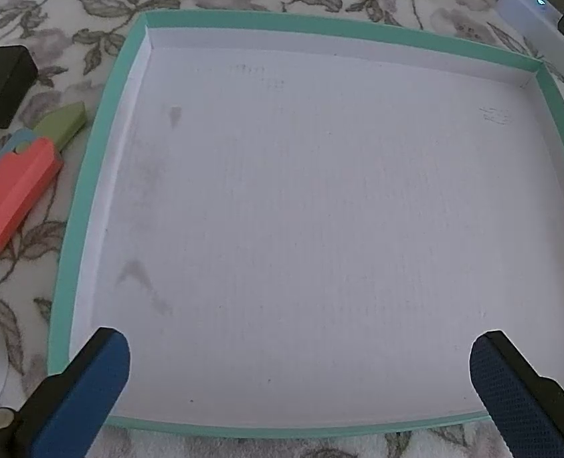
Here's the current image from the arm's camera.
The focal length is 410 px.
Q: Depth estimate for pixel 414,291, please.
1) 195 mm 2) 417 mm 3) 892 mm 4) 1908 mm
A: 1
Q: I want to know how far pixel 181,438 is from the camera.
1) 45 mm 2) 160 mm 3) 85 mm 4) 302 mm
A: 2
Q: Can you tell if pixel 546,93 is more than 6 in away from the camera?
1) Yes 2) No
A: 1
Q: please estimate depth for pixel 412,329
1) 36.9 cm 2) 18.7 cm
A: 2
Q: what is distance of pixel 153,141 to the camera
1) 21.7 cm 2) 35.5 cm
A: 1
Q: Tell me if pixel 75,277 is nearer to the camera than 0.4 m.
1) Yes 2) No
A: 1
